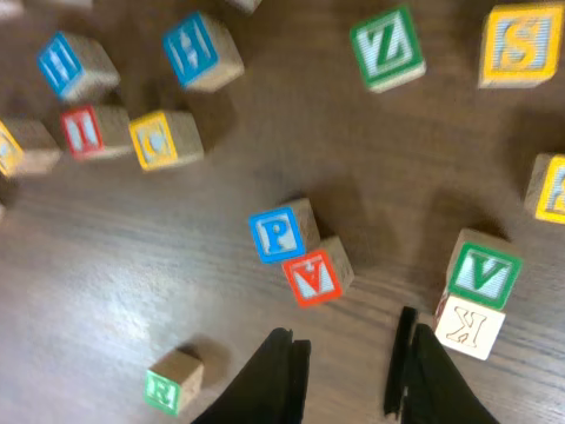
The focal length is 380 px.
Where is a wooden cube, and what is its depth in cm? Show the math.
Pixel: (20, 147)
Opposite edges: (21, 119), (21, 174)
Size in pixels = 174 − 119 = 55 px
Real size ≈ 4.3 cm
Depth = focal length × real size ÷ size in pixels = 380 × 4.3 ÷ 55 = 29.7 cm
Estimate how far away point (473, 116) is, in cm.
21.4
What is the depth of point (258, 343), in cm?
28.4
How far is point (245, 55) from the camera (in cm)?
24.6
